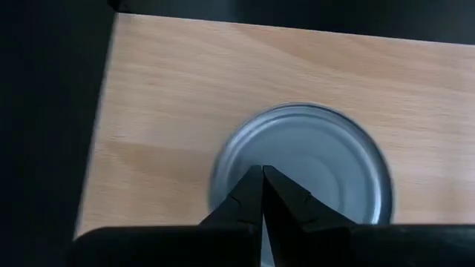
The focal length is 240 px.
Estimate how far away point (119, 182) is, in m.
0.143
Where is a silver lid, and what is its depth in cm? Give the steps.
Position in the image: (300, 163)
Edges: (218, 153), (387, 168)
Size in the image = sqrt((387 - 218)^2 + (168 - 153)^2) = 170 px
True size: about 9.7 cm
Depth = focal length * true size / size in the image = 240 * 9.7 / 170 = 13.7 cm
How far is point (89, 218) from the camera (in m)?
0.142
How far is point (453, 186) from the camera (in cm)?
13.9
